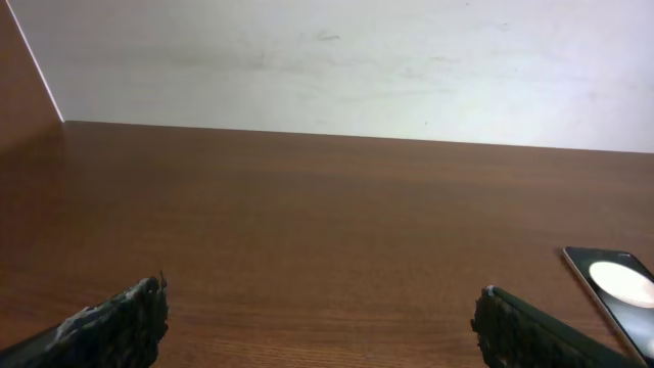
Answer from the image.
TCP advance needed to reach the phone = 18.8 cm
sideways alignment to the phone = right: 29.1 cm
